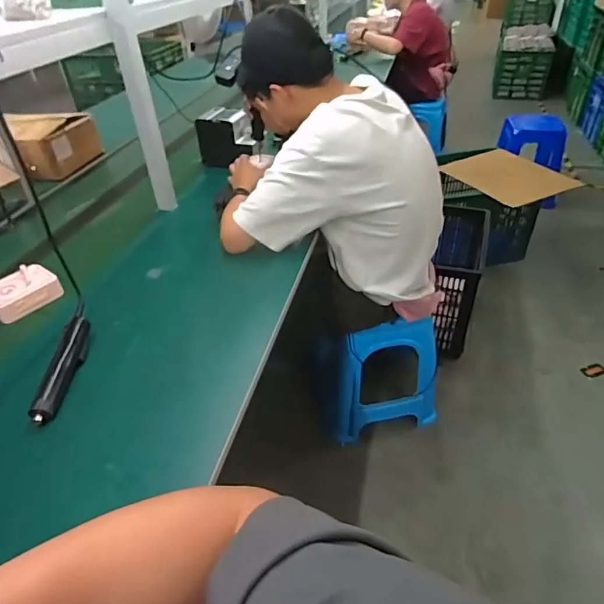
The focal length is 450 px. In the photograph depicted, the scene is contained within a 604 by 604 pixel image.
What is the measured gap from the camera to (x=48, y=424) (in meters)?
0.679

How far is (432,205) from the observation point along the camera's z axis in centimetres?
111.1

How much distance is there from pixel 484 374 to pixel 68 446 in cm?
142.7

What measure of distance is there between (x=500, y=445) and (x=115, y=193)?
1.384m

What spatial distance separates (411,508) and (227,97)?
6.814ft

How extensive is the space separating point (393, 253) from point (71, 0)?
0.916 m

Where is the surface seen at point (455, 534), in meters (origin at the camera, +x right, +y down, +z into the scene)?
(0.424, 0.643, 1.256)

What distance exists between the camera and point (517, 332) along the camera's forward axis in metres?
1.761

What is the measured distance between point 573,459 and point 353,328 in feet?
3.019

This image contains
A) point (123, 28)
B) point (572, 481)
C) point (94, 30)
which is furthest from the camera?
point (572, 481)

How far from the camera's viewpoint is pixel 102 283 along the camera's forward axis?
936mm

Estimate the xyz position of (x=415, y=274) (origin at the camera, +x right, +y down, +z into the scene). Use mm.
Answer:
(282, -68, 1121)

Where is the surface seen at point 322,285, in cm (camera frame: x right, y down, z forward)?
(5.4, -4.2, 118.6)

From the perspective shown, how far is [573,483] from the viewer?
1.459 m

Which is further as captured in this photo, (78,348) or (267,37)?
(267,37)

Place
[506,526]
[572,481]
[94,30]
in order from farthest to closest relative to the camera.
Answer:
1. [572,481]
2. [506,526]
3. [94,30]

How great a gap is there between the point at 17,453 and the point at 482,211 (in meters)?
1.691

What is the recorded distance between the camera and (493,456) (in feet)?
4.572

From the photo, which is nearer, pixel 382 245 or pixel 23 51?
pixel 23 51

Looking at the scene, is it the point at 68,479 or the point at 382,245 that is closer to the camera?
the point at 68,479

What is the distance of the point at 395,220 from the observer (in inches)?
39.47

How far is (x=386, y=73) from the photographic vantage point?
95.83 inches

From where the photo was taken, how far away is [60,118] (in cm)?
136.8
